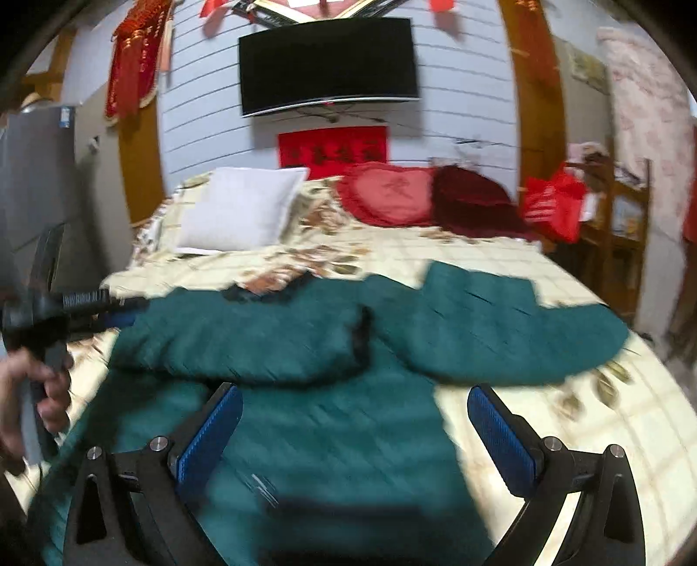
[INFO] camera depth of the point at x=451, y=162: 104.1 cm
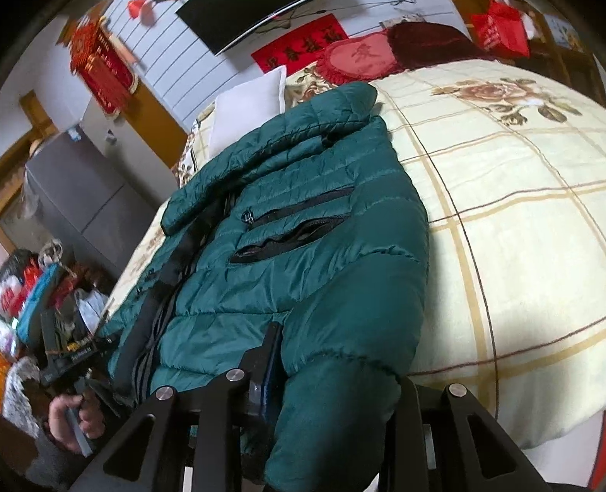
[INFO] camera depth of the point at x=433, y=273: 12.1 cm
